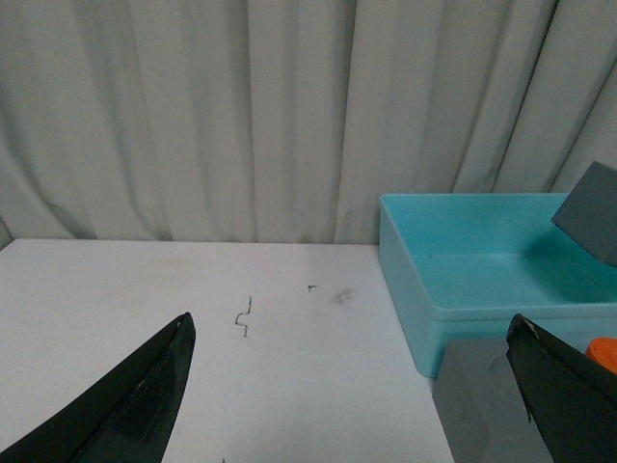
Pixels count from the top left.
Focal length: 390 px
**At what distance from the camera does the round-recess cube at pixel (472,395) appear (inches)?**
Roughly 11.4 inches.

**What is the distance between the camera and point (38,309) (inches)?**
I'd say 19.1 inches.

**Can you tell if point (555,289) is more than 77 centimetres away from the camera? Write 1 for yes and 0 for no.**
0

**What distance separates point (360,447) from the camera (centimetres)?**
Close to 34.0 centimetres.

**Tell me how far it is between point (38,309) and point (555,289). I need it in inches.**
approx 27.1 inches

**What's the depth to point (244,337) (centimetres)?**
It's about 45.0 centimetres away.

